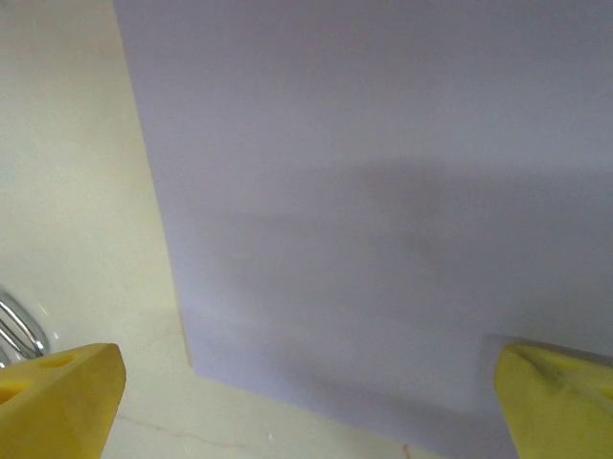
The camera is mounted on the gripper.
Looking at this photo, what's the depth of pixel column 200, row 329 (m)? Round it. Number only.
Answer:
0.15
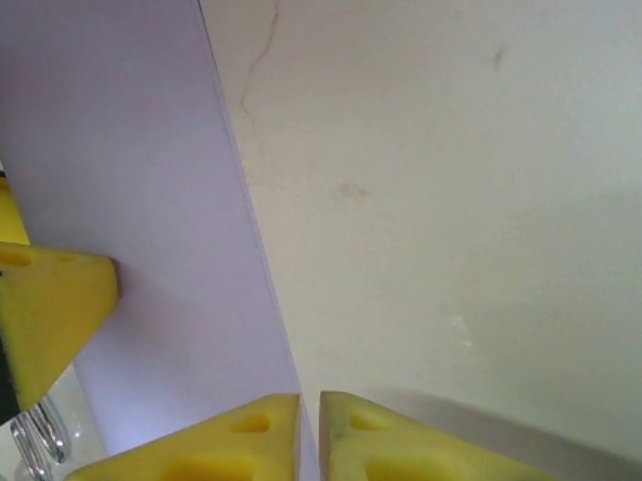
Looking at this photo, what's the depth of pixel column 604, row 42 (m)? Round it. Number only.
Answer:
0.07
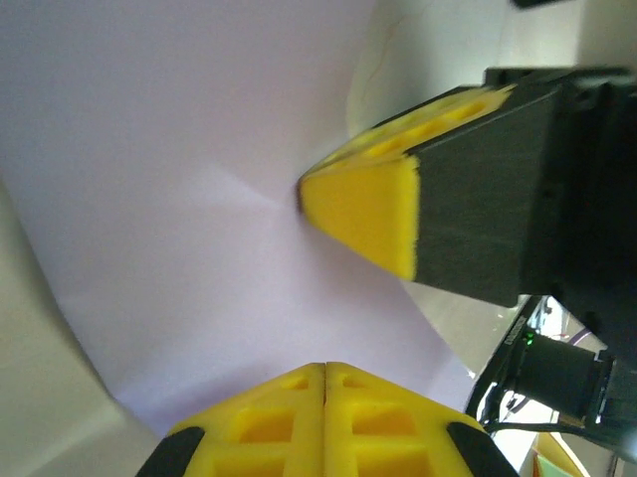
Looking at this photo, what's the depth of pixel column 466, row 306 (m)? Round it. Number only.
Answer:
0.26
